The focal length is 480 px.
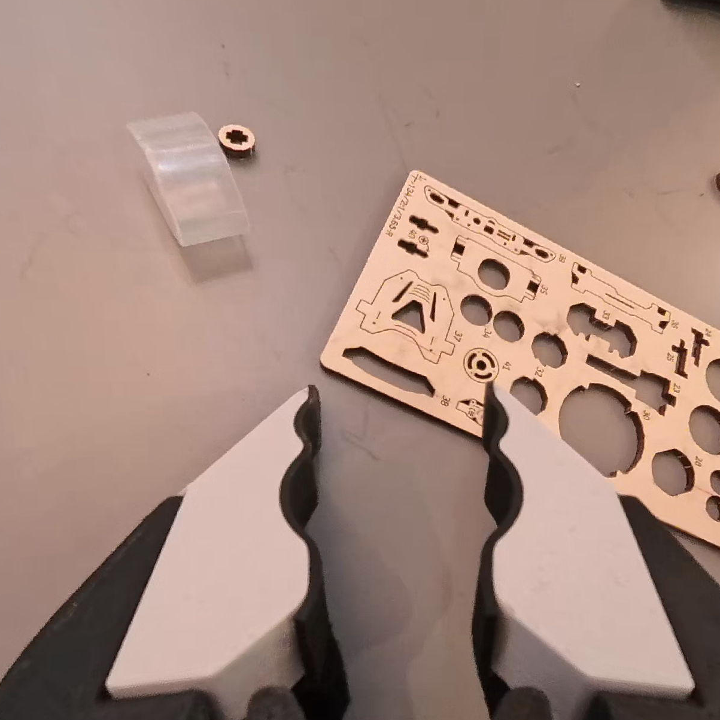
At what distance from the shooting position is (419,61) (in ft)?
0.753

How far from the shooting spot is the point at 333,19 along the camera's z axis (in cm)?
22.9

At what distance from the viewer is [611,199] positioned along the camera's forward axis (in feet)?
0.716

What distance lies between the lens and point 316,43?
0.221m

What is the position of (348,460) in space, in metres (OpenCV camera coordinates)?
(-0.003, 0.033, 0.149)

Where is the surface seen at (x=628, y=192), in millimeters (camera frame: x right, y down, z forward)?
(122, -73, 222)

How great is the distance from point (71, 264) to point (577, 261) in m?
0.178

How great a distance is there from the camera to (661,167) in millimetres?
233

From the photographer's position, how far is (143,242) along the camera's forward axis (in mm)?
169

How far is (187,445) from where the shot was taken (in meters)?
0.143

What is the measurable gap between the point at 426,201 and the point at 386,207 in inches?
0.62

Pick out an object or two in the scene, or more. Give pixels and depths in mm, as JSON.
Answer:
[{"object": "laser-cut wooden parts sheet", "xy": [544, 358], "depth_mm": 179}, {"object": "grey table", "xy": [78, 22], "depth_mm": 202}]

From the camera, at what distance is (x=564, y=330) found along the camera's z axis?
181mm
